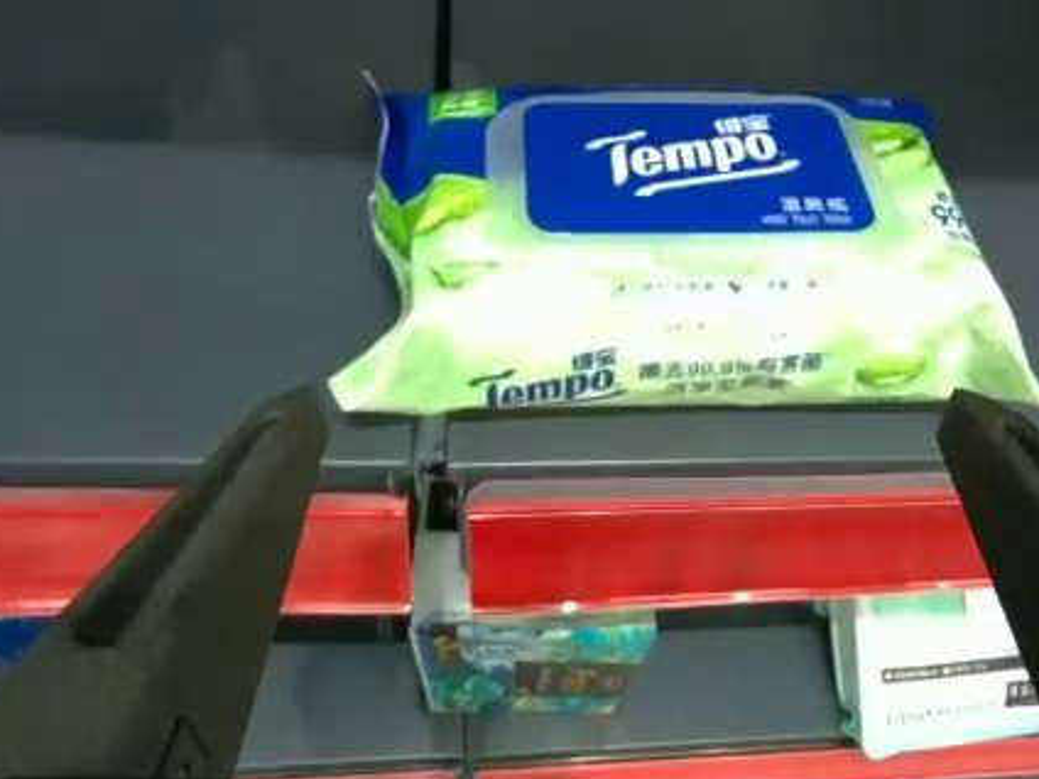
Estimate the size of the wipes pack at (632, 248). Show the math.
Physical size: about 16.7 cm
Endpoints: (386, 252), (974, 243)
Size in pixels = sqrt((974 - 386)^2 + (252 - 243)^2) = 588 px
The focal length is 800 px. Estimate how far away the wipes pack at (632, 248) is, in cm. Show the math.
Distance from the camera = focal length * physical size / size in pixels = 800 * 16.7 / 588 = 22.7 cm
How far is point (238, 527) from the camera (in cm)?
9.3
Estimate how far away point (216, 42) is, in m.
0.316
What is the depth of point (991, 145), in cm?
32.9
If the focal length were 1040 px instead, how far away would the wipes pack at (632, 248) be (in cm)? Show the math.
Distance from the camera = focal length * physical size / size in pixels = 1040 * 16.7 / 588 = 29.5 cm
